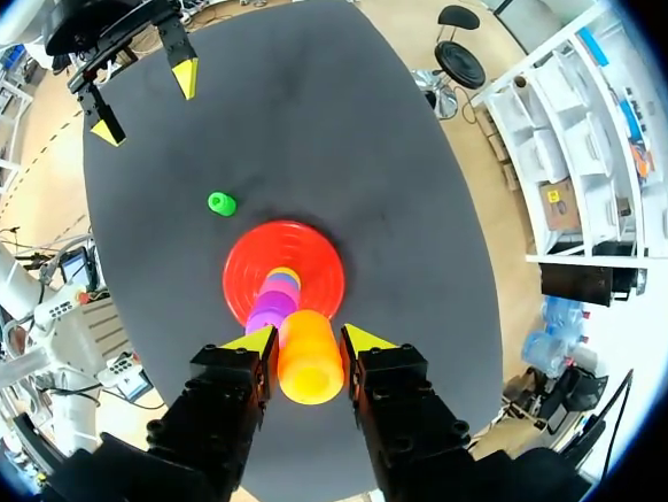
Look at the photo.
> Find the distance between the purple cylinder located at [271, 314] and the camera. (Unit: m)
Looks like 0.147m.
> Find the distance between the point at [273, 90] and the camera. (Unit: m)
Looks like 0.328m.
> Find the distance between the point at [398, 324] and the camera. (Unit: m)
Looks like 0.369m.
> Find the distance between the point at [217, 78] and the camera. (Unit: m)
Looks like 0.311m.
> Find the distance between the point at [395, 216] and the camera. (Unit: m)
Looks like 0.362m.
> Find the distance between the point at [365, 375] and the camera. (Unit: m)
Looks like 0.075m.
